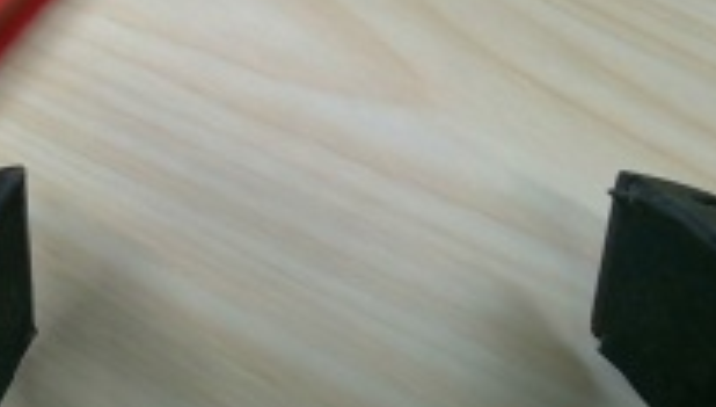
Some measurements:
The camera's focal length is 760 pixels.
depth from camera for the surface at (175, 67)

12.3 centimetres

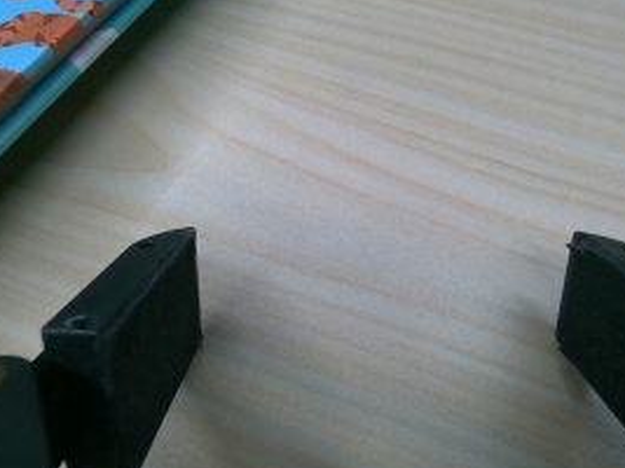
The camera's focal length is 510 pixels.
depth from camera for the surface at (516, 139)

12.6 centimetres

